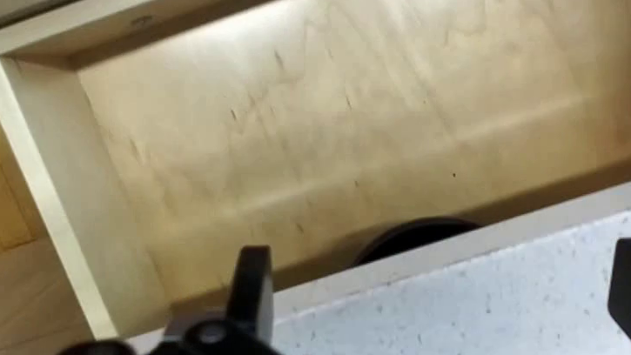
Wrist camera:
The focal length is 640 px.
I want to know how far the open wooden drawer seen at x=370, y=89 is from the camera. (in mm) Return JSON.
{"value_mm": 410}
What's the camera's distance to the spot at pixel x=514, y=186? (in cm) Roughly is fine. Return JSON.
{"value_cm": 42}
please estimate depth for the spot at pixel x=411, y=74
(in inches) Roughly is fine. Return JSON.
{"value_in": 16}
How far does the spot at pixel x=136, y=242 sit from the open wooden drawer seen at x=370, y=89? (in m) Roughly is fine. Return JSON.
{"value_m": 0.18}
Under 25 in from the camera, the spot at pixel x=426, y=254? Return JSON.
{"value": true}
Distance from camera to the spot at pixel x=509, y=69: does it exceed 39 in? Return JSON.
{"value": false}
